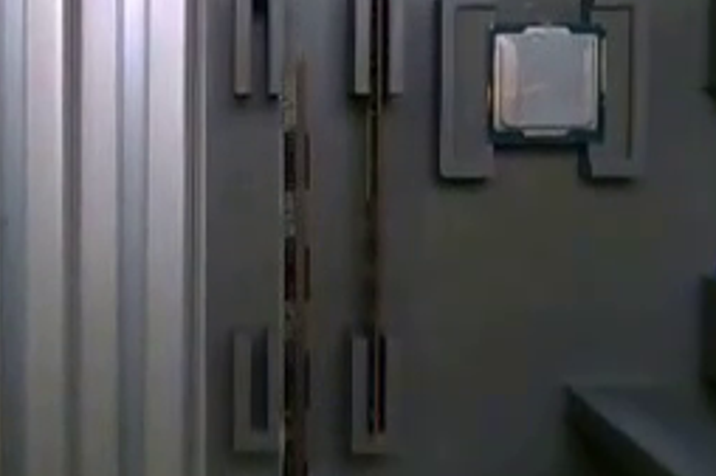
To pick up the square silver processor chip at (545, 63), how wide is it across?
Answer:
Roughly 3 centimetres.
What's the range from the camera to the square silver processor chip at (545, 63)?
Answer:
Its depth is about 34 centimetres.
